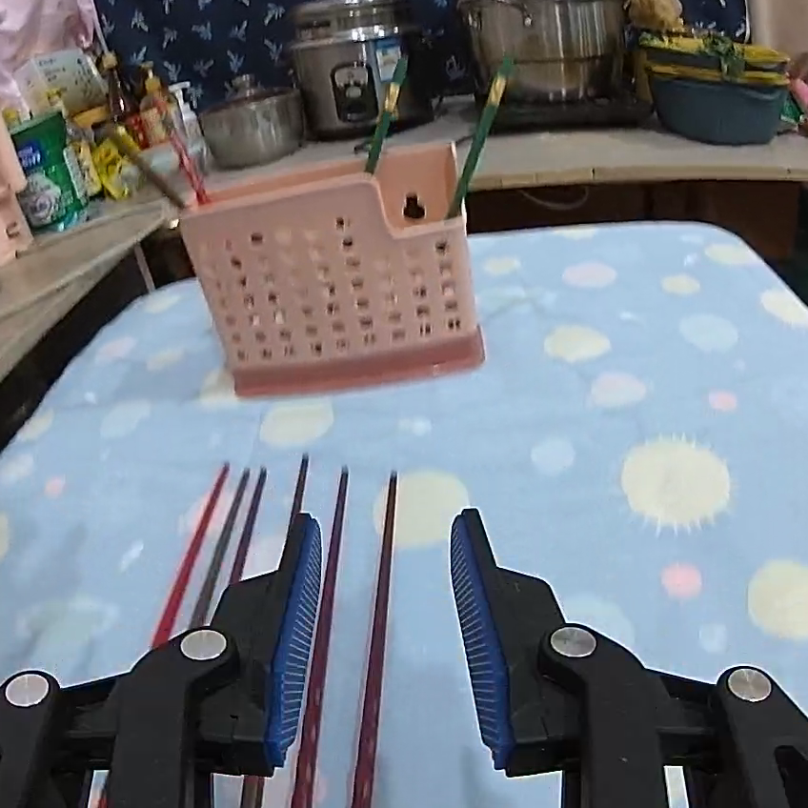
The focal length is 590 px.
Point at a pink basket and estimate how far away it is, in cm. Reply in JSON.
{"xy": [335, 277], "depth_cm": 37.3}
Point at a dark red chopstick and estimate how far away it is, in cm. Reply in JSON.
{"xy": [251, 802], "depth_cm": 18.9}
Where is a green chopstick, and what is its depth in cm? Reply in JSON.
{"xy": [494, 101], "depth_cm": 35.4}
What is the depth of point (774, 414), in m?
0.306
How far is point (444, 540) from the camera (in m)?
0.291
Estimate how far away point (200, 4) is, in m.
1.076
